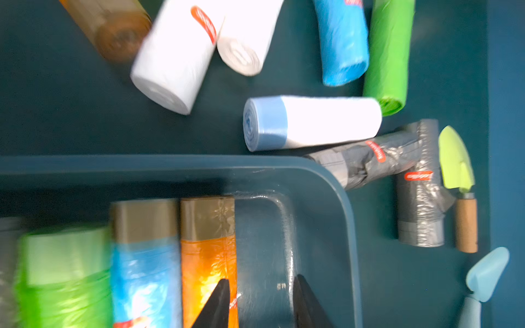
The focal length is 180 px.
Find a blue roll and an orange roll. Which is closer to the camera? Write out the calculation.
Blue roll: pixel (343, 31), depth: about 17.7 cm
Orange roll: pixel (208, 249), depth: about 13.1 cm
Depths: 13.1 < 17.7
Closer: orange roll
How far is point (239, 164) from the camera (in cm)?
11.3
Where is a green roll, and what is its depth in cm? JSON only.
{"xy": [392, 12], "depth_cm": 20.3}
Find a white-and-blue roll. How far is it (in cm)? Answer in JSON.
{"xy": [285, 122], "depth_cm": 15.9}
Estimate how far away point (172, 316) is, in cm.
13.0
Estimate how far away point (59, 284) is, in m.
0.10
